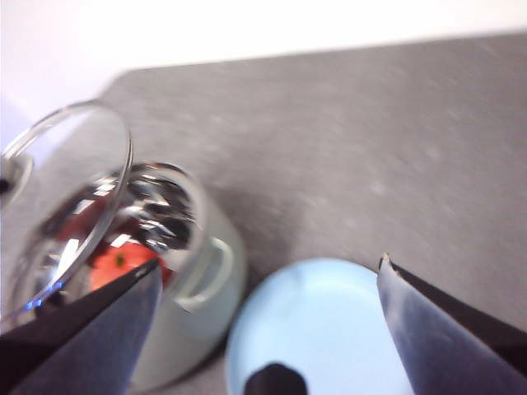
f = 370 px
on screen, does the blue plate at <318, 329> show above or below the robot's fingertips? Below.
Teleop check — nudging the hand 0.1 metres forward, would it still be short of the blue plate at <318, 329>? Yes.
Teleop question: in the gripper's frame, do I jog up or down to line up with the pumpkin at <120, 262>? down
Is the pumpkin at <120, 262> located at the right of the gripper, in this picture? No.
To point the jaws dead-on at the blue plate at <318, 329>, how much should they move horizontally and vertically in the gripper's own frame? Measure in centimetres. right: 5.3 and down: 20.7
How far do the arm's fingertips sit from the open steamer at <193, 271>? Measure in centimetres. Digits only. 23.8
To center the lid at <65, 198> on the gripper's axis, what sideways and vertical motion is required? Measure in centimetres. left: 25.3 and down: 9.8
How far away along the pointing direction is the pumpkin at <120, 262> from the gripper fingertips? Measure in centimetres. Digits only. 24.6
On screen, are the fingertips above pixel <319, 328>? Yes.
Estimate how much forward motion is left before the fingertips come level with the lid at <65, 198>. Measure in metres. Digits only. 0.315
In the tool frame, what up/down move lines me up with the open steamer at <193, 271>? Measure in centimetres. down: 12.4
